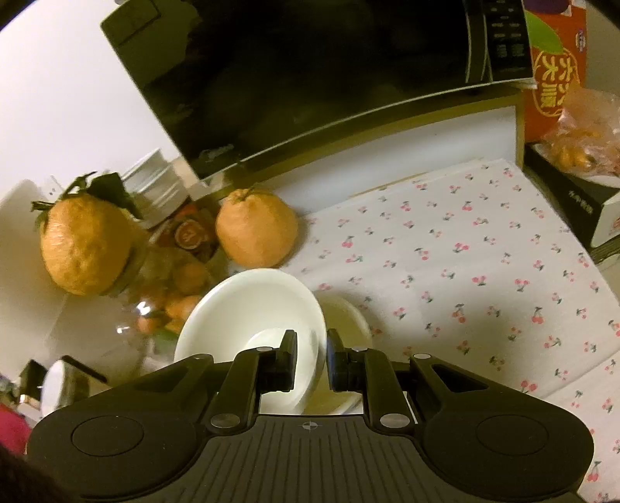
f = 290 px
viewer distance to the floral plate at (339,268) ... not found
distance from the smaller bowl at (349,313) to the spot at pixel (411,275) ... 2.8 inches
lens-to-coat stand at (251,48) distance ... no coat stand in view
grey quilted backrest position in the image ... grey quilted backrest not visible
